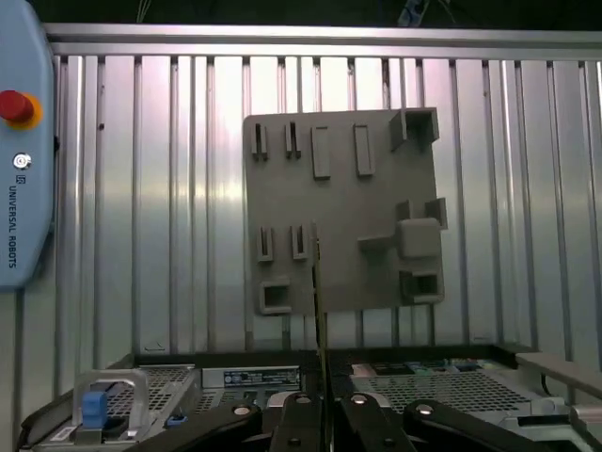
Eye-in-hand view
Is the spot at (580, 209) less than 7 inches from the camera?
no
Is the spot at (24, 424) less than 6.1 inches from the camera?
no
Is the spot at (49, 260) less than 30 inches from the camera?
yes
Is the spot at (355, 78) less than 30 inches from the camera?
yes
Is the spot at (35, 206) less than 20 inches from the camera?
yes
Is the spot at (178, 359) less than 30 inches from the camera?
yes
